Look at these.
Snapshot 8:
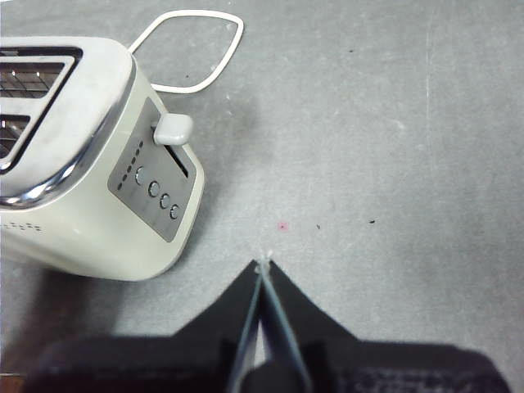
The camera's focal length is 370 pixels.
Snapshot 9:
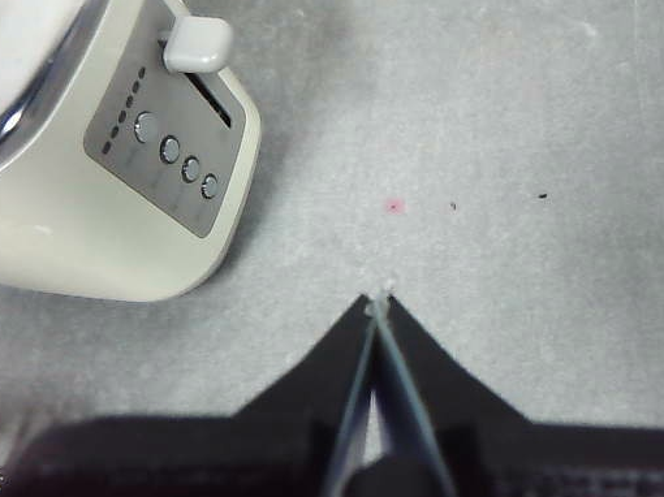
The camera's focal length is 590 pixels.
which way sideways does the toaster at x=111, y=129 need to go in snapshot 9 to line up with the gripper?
right
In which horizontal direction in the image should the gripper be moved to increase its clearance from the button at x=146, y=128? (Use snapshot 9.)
right
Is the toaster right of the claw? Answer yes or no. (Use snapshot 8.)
no
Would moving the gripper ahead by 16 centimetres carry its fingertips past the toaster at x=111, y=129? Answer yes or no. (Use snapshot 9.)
yes
